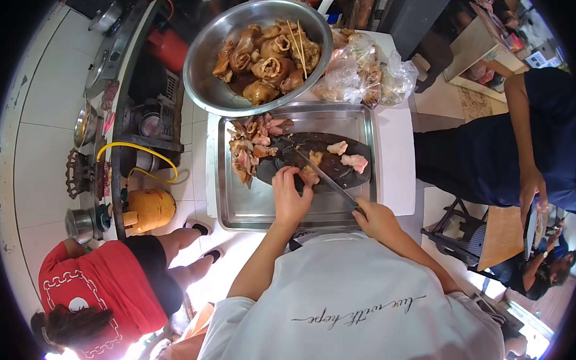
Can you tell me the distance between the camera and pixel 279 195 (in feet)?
1.406

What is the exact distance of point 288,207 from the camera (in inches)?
16.30

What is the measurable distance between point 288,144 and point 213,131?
22.7cm

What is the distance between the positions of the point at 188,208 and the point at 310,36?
1.395 metres

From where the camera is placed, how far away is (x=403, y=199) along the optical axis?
1.538 feet

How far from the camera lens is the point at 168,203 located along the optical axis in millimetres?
1279

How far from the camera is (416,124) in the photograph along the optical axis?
1.163 meters

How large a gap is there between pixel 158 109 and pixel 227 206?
4.016ft

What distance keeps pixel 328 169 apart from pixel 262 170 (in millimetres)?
169

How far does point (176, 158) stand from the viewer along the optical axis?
135.2cm

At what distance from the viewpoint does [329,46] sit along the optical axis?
377mm

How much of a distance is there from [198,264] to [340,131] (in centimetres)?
109.9

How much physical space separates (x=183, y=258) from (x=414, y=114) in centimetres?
196.2

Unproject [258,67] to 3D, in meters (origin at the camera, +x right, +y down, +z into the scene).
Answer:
(-0.076, -0.283, 0.429)

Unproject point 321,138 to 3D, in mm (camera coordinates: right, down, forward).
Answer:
(85, -107, 488)

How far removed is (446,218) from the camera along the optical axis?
3.410 ft

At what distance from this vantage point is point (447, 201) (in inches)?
46.42

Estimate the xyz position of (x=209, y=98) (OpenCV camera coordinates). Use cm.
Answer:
(-22.5, -23.6, 49.3)
